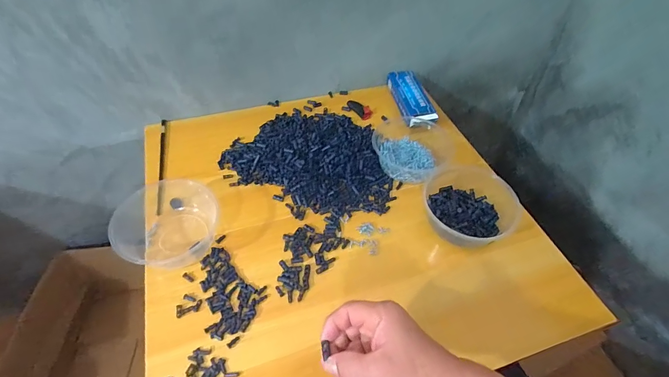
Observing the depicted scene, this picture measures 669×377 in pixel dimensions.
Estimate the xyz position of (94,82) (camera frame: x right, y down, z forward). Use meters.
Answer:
(-0.395, -0.174, 0.595)

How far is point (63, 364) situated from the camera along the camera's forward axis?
32.47 inches

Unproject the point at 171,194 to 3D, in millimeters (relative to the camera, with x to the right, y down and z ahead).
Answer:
(-269, 11, 595)

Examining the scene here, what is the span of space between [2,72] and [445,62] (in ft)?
2.665

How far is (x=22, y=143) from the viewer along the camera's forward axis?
0.636m

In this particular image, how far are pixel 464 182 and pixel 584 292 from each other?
22.4 centimetres

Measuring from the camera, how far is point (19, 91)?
1.879 feet

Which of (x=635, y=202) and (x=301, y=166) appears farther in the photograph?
(x=635, y=202)

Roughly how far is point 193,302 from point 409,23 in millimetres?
644

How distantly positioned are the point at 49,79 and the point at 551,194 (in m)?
1.099

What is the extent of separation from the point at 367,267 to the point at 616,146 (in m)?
0.608

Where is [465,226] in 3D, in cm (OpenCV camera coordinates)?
(19.5, 5.7, 53.6)

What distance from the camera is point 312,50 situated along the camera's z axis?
698 mm

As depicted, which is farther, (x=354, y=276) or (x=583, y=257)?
(x=583, y=257)

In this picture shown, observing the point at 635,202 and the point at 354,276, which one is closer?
the point at 354,276

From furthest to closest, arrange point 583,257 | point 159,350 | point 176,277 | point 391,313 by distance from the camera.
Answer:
point 583,257 → point 176,277 → point 159,350 → point 391,313

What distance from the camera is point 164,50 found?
0.607 m

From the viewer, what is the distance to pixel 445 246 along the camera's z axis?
549 millimetres

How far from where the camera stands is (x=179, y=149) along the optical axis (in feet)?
2.181

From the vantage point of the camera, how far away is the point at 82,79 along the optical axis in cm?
58.7

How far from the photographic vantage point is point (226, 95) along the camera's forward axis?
0.703m

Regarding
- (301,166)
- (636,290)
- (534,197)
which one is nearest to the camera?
(301,166)

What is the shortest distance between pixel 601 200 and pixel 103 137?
1.045m
